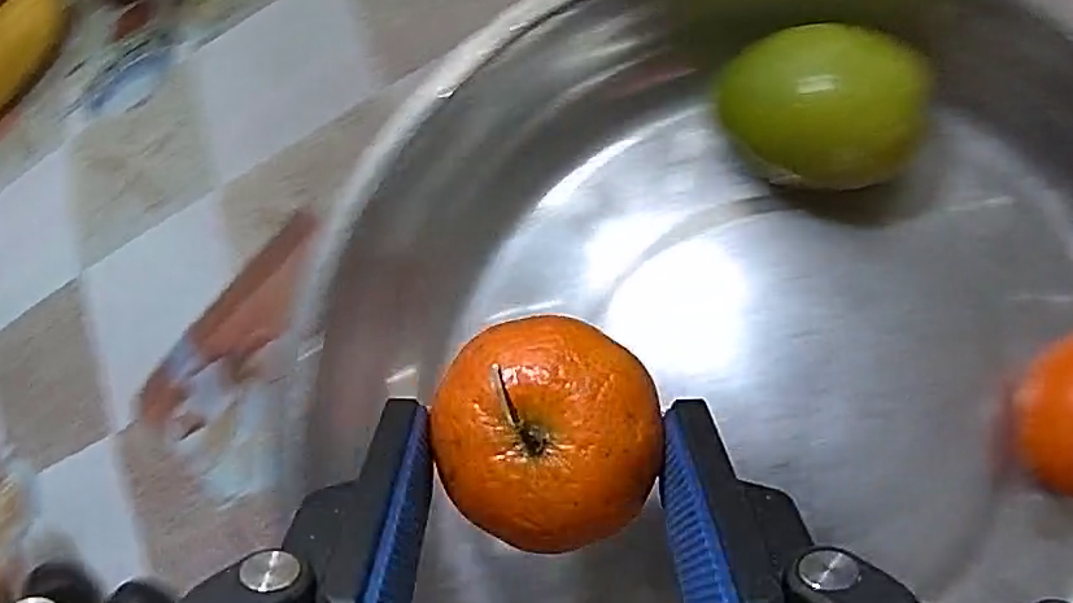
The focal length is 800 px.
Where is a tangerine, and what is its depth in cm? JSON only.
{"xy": [544, 418], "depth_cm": 11.0}
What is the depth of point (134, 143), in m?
0.269
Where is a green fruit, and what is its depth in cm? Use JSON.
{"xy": [818, 103], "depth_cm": 16.8}
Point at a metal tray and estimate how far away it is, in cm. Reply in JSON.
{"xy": [854, 336], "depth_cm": 18.0}
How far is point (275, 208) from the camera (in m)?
0.240
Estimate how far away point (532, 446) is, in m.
0.109
